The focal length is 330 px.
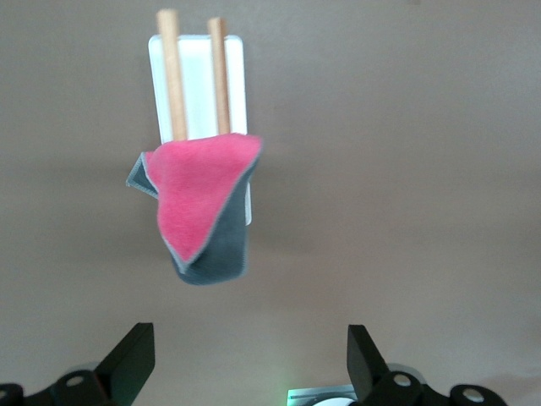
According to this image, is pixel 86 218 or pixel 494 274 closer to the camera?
pixel 86 218

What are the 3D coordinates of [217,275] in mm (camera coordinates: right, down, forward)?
(-57, 70, 335)

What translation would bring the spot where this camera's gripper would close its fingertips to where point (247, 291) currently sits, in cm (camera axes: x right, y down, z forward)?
(-2.9, 6.8, 33.8)

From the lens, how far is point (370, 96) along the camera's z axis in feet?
1.43

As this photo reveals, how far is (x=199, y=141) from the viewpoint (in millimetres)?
290

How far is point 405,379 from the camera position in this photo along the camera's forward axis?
0.337 ft

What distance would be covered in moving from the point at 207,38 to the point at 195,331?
41.4cm

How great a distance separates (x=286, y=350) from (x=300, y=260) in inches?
6.76

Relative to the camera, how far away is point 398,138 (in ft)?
1.52

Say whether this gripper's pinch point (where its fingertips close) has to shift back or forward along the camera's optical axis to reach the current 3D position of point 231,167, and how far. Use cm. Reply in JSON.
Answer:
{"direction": "forward", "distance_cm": 15.3}

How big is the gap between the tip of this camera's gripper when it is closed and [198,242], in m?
0.16

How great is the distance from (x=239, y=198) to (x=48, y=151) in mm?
245

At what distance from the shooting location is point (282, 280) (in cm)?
50.6

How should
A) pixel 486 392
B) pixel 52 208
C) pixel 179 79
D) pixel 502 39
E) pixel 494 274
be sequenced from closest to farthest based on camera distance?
pixel 486 392
pixel 179 79
pixel 52 208
pixel 502 39
pixel 494 274

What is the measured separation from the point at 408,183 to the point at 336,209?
0.12m

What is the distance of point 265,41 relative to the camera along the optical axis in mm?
392

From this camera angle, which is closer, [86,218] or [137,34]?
[137,34]

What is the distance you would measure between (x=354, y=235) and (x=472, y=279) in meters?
0.26

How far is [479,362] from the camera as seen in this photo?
0.65m

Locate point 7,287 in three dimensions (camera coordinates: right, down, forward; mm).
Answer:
(-356, 108, 435)

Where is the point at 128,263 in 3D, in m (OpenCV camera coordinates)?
(-0.201, 0.079, 0.454)

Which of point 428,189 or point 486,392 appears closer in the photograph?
point 486,392

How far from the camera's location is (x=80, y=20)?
35.2 centimetres

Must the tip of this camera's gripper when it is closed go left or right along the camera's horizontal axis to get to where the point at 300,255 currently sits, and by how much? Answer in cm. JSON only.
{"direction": "right", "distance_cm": 5.2}

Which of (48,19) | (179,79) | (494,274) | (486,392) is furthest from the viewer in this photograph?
(494,274)

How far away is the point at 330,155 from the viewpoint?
453 millimetres

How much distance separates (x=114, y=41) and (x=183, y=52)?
3.00 inches
